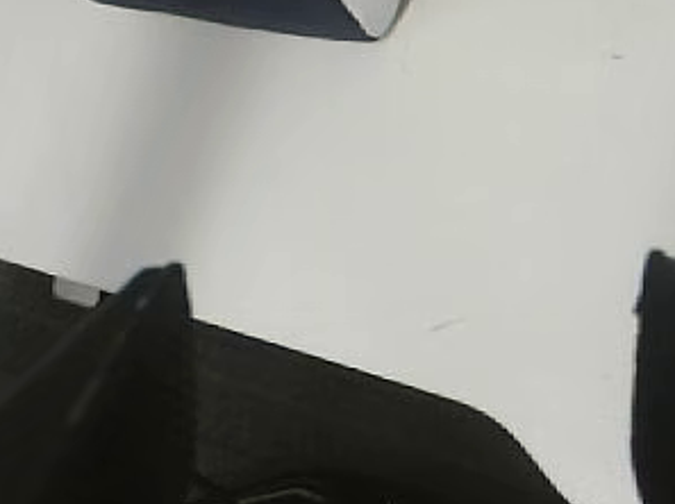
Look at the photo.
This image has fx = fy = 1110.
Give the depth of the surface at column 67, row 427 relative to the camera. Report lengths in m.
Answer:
0.090 meters
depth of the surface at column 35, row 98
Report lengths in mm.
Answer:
507 millimeters
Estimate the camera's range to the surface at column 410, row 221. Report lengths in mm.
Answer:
436 millimeters
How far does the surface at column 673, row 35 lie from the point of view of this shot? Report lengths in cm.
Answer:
41.1 centimeters
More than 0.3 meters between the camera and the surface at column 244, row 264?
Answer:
yes
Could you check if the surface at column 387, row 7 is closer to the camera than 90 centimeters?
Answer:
yes
